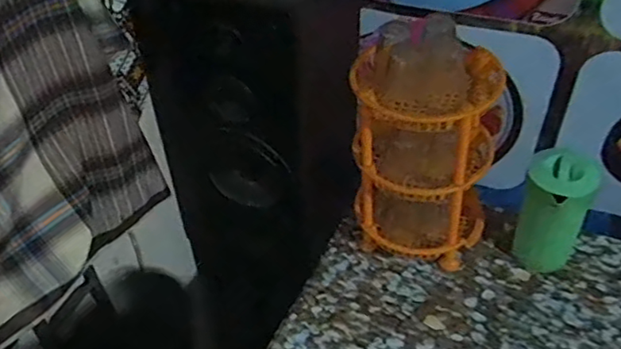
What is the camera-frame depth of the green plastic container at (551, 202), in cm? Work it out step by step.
Opposite edges: (574, 151), (527, 269)
True size parallel to the image plane ~ 21.0 cm
Size in pixels = sqrt((574 - 527)**2 + (269 - 151)**2) = 127 px
Focal length ~ 620 px
Depth = focal length * true size / size in pixels = 620 * 21.0 / 127 = 102.5 cm
